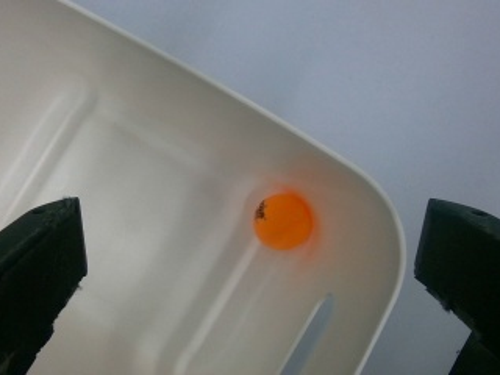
To place the small orange ball seen at (283, 219) at the cream plastic bin seen at (147, 157), the robot would have to move it horizontally to the left in the image.
Vertical direction of the cream plastic bin seen at (147, 157) from the small orange ball seen at (283, 219) in the frame: up
